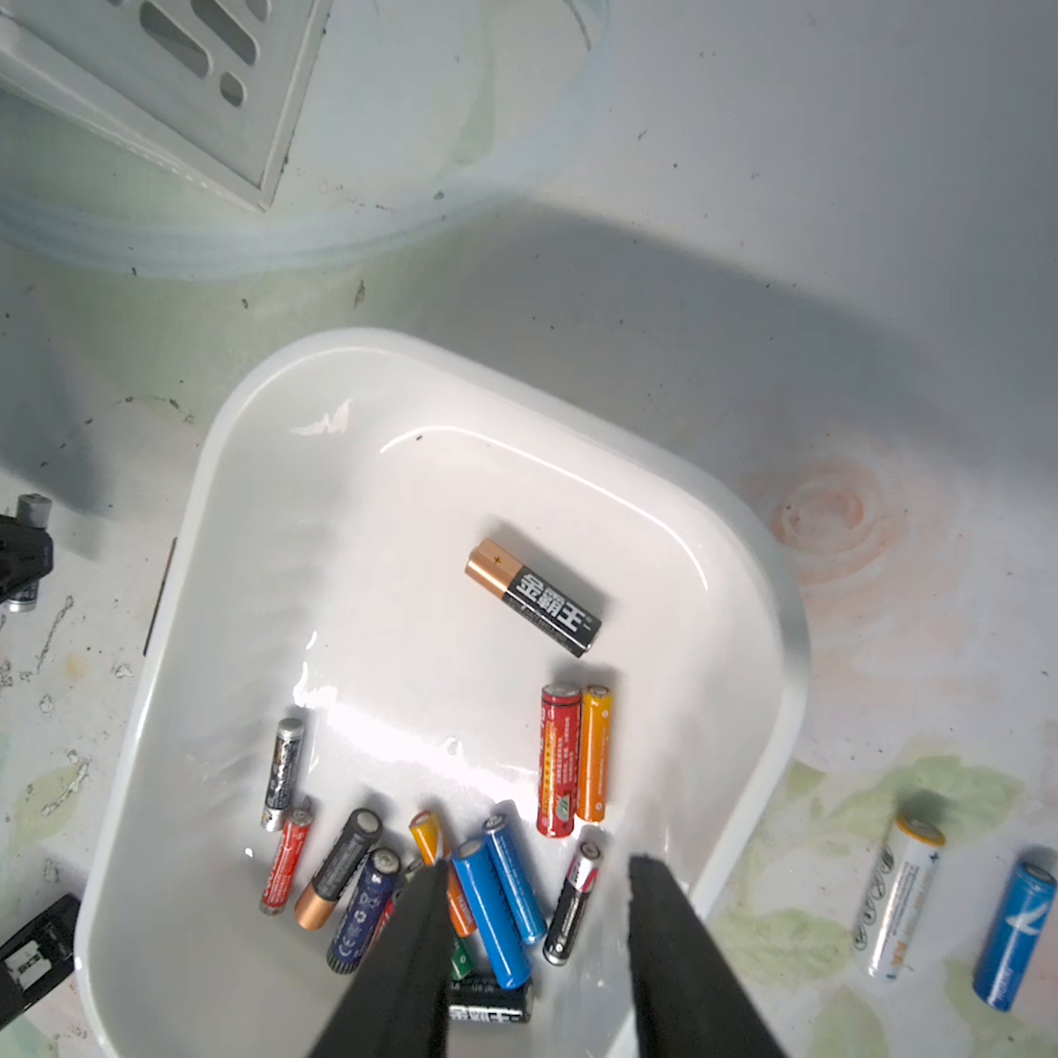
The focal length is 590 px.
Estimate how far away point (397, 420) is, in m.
0.218
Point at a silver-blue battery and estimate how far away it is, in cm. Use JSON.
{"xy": [519, 894], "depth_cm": 22.0}
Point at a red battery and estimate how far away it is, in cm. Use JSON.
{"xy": [560, 699], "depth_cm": 20.5}
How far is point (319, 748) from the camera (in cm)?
24.0
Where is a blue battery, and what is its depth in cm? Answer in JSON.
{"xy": [1031, 890], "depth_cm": 18.3}
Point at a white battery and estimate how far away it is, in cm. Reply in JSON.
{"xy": [907, 857], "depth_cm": 18.5}
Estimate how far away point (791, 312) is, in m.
0.186
